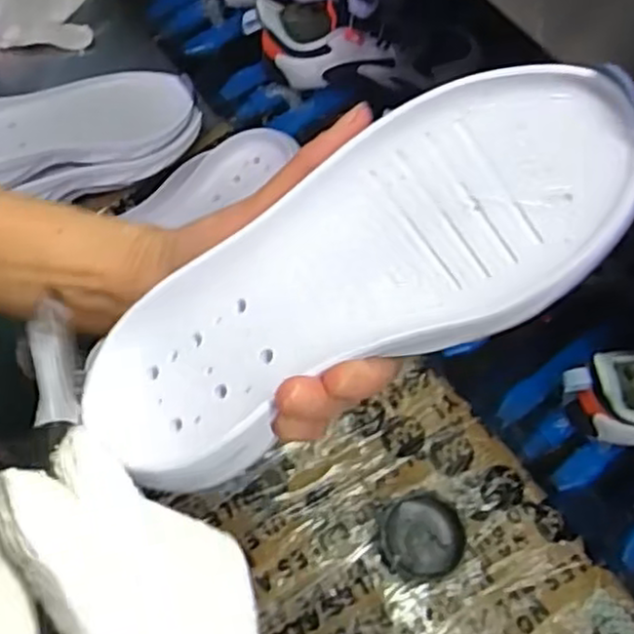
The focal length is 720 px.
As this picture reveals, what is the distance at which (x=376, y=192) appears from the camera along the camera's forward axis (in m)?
0.281

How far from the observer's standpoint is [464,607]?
52.8cm

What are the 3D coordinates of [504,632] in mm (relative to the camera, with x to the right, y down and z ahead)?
(133, 224, 523)

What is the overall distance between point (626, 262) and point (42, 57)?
602 mm

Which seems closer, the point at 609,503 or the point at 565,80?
the point at 565,80

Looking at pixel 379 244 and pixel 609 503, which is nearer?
pixel 379 244

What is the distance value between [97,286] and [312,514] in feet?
0.976

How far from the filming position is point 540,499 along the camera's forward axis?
1.824 ft

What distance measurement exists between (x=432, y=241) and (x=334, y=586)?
34.6 centimetres

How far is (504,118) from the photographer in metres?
0.260

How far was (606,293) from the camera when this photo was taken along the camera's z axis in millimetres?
652

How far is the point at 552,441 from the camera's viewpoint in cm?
59.4

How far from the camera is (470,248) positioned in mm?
263

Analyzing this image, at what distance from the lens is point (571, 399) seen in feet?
1.891

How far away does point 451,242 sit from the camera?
0.877 feet

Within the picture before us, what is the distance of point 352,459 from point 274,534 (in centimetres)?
8.1

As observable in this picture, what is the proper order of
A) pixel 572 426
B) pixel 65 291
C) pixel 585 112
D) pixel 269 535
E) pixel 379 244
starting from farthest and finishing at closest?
pixel 572 426, pixel 269 535, pixel 65 291, pixel 379 244, pixel 585 112

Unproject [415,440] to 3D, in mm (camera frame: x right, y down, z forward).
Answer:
(76, 96, 568)

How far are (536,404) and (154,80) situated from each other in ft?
1.433

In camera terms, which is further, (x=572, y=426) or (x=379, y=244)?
(x=572, y=426)

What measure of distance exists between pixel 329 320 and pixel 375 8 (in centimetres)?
47.4

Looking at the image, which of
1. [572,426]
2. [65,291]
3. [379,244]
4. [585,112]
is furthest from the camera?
[572,426]

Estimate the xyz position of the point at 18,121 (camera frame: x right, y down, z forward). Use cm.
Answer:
(-25.2, -16.5, 59.5)
